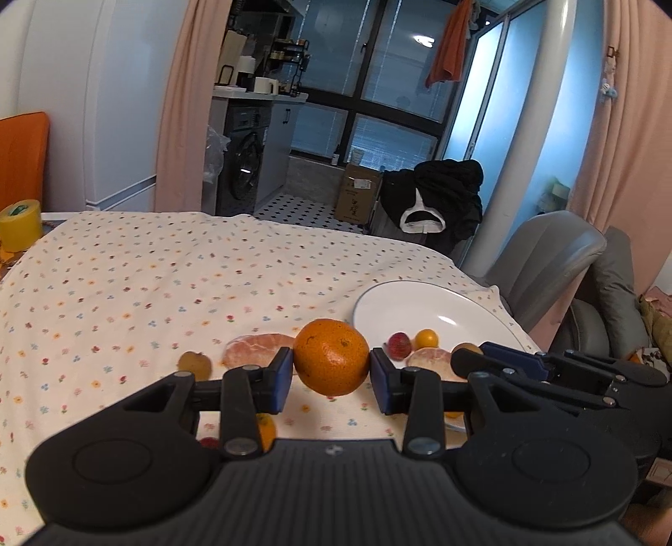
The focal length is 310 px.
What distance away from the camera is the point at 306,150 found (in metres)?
2.67

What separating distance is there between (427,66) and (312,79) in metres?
1.01

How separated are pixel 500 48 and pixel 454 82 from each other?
0.82 metres

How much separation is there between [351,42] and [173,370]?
2884 millimetres

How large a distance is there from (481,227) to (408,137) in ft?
5.29

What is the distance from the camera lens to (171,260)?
34.8 cm

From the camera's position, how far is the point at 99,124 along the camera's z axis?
1.993 feet

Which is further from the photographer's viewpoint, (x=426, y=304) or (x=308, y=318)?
(x=426, y=304)

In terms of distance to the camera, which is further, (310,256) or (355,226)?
(355,226)

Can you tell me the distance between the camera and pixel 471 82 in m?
1.84

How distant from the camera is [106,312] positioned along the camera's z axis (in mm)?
246

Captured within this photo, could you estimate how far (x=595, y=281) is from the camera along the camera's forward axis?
3.346 ft

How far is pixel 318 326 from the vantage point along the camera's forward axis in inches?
6.10

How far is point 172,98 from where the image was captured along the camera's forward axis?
0.86 meters

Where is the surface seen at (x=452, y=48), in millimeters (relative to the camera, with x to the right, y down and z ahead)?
(745, -1465, 1452)

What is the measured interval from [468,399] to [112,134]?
1.03m

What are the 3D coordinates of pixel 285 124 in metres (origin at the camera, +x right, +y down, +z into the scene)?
(-0.371, -1.216, 2.202)

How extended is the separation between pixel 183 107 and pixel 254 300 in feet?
3.29

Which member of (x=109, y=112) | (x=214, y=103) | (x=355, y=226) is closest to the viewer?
(x=109, y=112)

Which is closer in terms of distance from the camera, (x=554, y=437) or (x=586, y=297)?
(x=554, y=437)

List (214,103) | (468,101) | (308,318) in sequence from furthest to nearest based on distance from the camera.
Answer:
(468,101)
(214,103)
(308,318)

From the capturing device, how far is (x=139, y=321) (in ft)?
0.82

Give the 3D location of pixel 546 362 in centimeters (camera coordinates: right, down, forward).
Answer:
(13.8, 5.3, 16.4)
